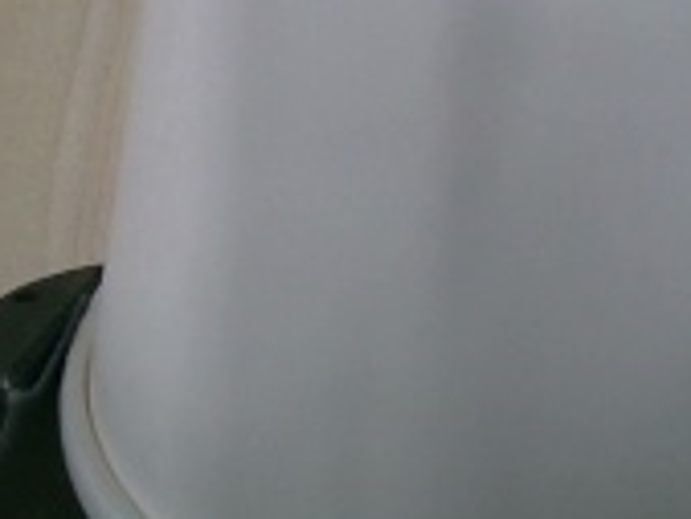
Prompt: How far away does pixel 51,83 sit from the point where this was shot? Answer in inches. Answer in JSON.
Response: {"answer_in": 7.6}

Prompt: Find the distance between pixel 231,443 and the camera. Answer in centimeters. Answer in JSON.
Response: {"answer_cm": 6.4}

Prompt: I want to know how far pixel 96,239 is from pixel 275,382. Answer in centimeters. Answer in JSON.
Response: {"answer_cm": 13.8}

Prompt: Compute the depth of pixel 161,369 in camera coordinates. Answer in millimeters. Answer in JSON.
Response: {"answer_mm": 66}

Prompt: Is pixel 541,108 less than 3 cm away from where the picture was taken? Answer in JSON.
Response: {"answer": false}

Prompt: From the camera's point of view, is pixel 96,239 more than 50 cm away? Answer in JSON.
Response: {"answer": false}

